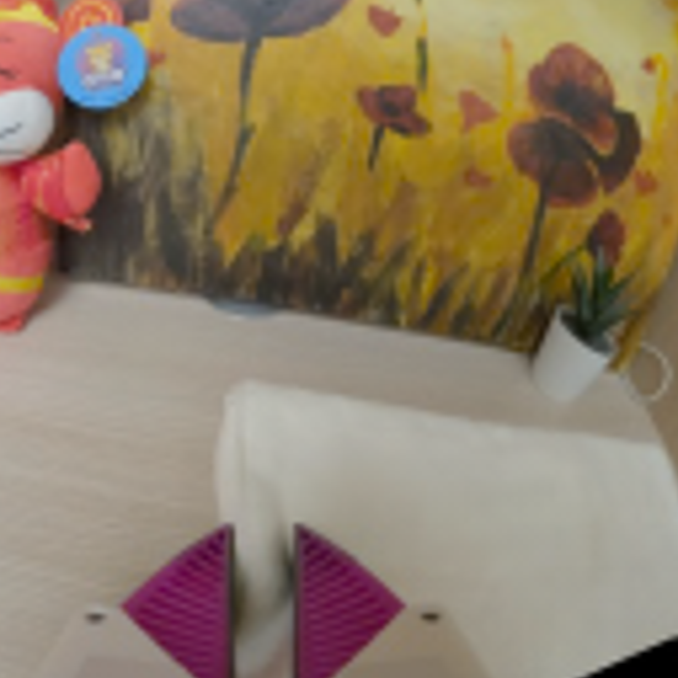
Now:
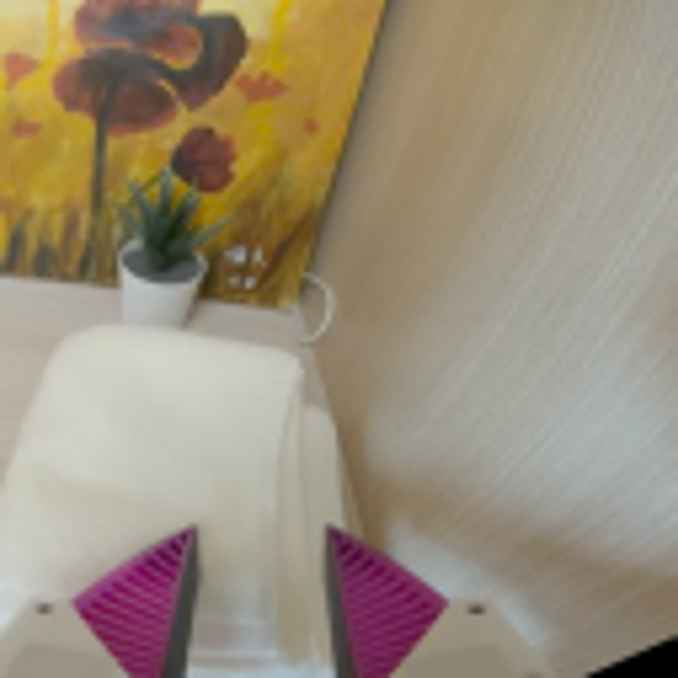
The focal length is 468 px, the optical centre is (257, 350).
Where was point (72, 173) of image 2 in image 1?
[511, 235]
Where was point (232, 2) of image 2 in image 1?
[633, 103]
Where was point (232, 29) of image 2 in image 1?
[633, 127]
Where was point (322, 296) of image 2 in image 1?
[658, 365]
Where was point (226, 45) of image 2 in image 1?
[631, 141]
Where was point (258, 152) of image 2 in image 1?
[638, 238]
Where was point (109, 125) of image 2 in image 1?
[549, 195]
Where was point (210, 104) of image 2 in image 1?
[617, 191]
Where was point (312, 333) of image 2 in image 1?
[646, 396]
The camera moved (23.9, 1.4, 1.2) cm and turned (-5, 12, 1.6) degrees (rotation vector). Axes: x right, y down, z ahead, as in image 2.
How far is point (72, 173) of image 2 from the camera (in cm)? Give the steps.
In image 1: (511, 235)
Lens distortion: too large to triangulate
Depth: about 29.0 cm
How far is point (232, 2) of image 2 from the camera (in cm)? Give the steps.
In image 1: (633, 103)
Lens distortion: too large to triangulate
Depth: about 23.8 cm
